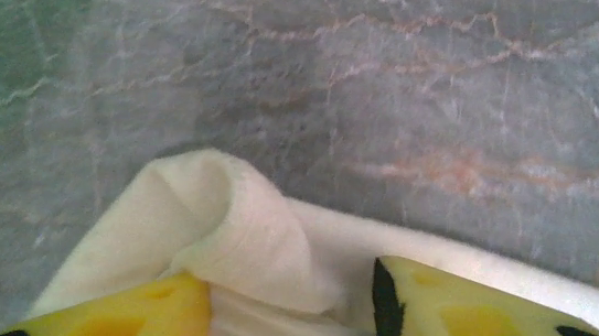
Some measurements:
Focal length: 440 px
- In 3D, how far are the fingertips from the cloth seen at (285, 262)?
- The cloth seen at (285, 262) is 0.8 cm away.
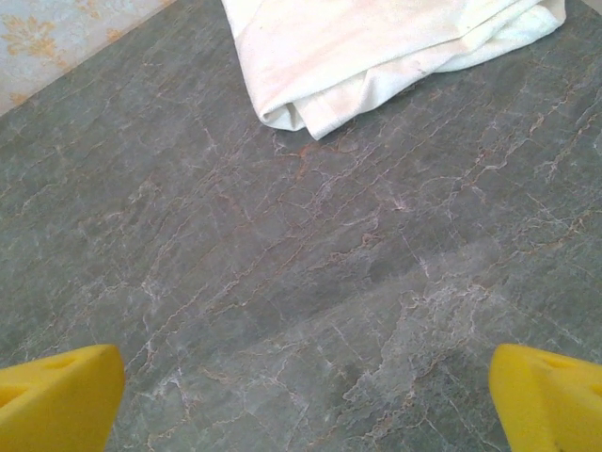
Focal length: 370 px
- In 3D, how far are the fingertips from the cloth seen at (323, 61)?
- The cloth seen at (323, 61) is 21.5 cm away.
